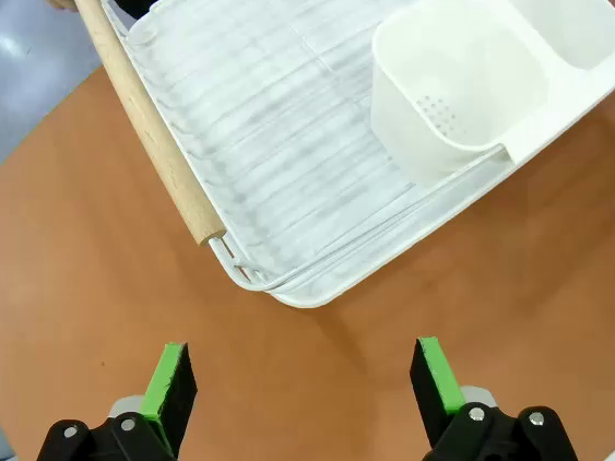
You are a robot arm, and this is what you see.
Question: camera to the white dish rack near (x=278, y=116) distance pls
(Unit: millimetres)
Answer: 310 mm

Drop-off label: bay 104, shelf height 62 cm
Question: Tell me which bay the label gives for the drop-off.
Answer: bay 104

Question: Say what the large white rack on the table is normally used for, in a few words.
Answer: drying washed dishes

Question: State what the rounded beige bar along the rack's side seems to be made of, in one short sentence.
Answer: It seems to be made of wood.

Question: The wooden handle near (x=146, y=116): more than 100 mm from the lens or not? True or false?
Answer: True

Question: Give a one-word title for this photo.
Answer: Kitchenware

